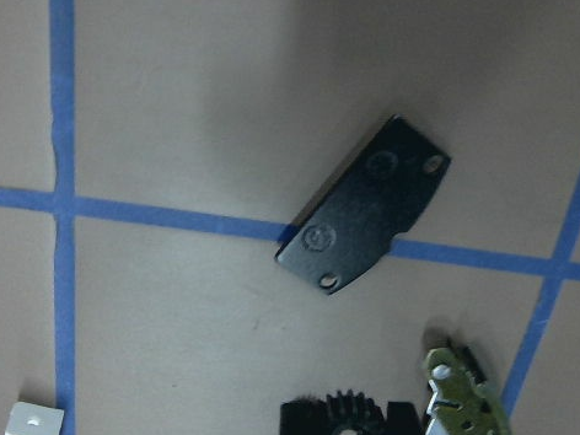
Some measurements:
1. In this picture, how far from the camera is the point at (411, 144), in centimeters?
25.1 cm
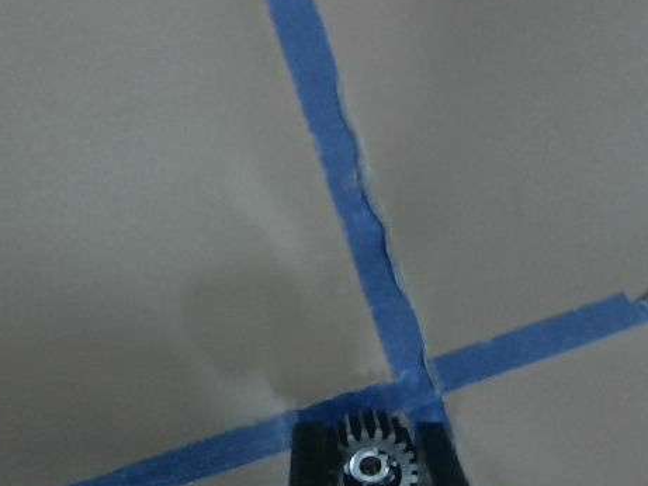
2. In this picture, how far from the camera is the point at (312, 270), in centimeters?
15.1 cm
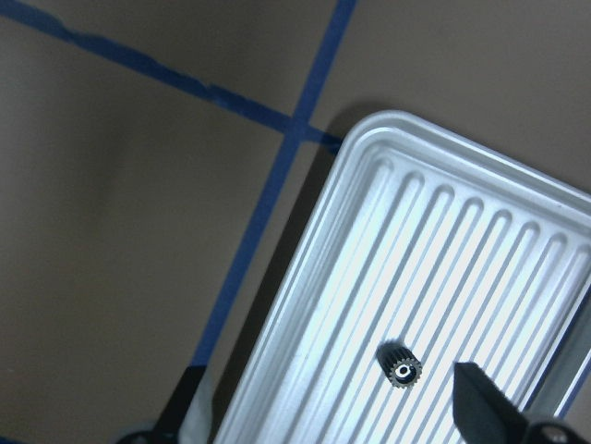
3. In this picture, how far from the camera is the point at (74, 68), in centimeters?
22.2 cm
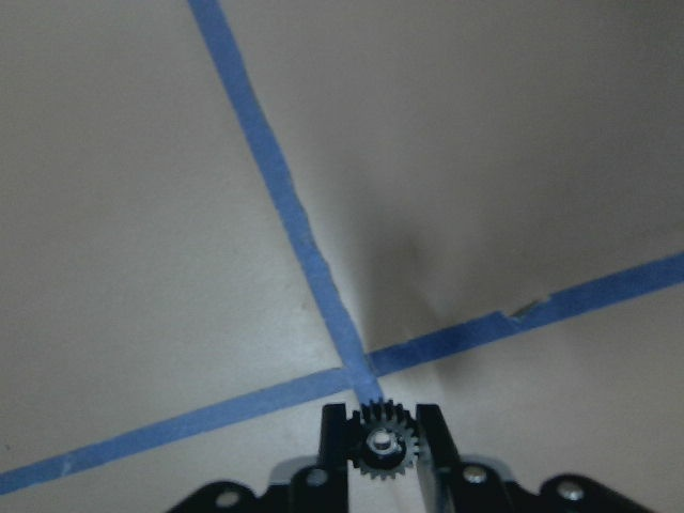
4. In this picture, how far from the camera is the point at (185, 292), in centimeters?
18.9 cm
